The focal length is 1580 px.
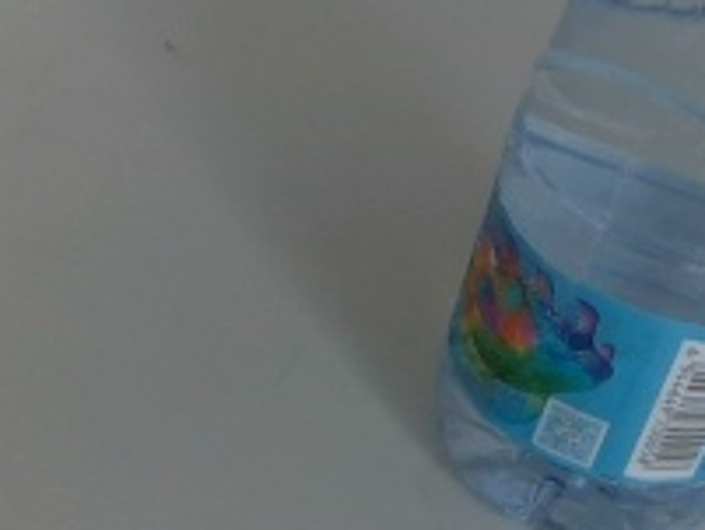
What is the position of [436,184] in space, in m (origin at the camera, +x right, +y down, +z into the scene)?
(0.021, -0.020, 0.394)

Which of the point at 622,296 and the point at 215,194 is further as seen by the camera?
the point at 215,194

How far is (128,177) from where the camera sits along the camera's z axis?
0.369 metres

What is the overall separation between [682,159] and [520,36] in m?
0.208

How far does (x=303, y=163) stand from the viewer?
0.388m

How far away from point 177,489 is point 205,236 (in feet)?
0.261

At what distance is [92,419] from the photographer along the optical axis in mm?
304

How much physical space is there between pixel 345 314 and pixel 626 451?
0.279 ft

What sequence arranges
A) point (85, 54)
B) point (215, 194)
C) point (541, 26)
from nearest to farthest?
point (215, 194) < point (85, 54) < point (541, 26)

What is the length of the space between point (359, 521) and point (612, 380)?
0.057 m

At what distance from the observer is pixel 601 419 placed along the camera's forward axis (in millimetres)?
279

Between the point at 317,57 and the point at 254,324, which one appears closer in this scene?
the point at 254,324

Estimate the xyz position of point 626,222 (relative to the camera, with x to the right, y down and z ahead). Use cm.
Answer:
(4.5, -0.7, 26.7)

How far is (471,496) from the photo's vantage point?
31.1 centimetres

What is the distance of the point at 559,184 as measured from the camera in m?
0.273

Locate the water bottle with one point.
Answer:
[689, 156]

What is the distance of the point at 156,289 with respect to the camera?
0.339 metres

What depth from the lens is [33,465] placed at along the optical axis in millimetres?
291
